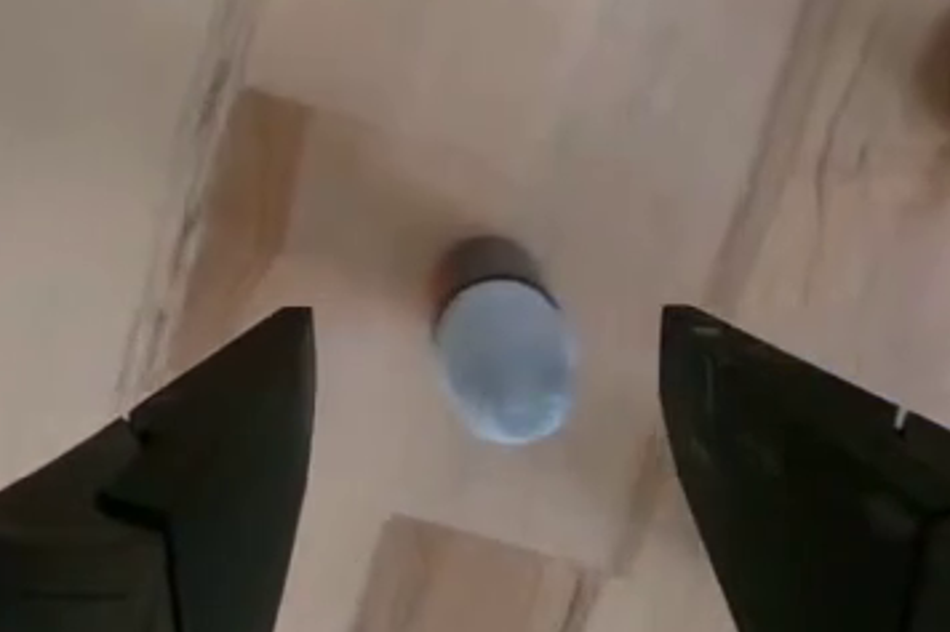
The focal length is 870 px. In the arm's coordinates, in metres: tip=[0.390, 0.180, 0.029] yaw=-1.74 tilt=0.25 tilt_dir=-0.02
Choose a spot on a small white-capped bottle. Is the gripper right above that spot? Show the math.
Small white-capped bottle: pixel (500, 350)
Spot straight below the gripper: (502, 339)
Error right in the image ≈ 0.000 m
Error up in the image ≈ -0.001 m
Image right, in the arm's axes = (cos(yaw), sin(yaw)) = (cos(-1.74), sin(-1.74)) = (-0.168, -0.986)
Image up, in the arm's axes = (-sin(yaw), cos(yaw)) = (0.986, -0.168)
Move = error right × image right + error up × image up = 0.000 × (-0.168, -0.986) + (-0.001) × (0.986, -0.168) = (-0.001, 0.000) m
Goal = tip + move = (0.390, 0.180) + (-0.001, 0.000) = (0.389, 0.180) m
Length of the move = √((-0.001)² + 0.000²) = 0.001 m
Lined up (within 0.02 m)? 0.001 < 0.02, so yes
